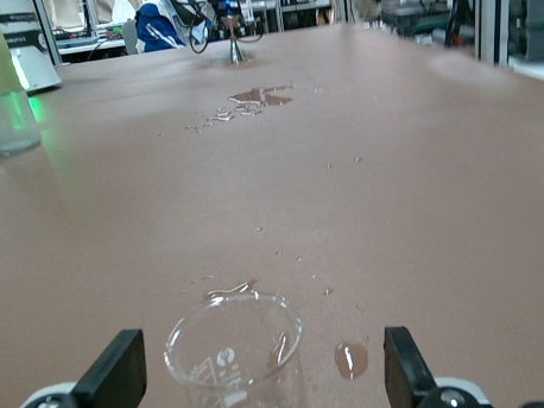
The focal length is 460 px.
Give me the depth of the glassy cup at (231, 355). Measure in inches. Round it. 10
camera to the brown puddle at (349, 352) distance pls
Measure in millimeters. 234
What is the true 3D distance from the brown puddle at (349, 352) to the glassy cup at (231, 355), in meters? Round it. 0.06
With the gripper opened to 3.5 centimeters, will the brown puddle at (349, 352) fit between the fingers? Yes.
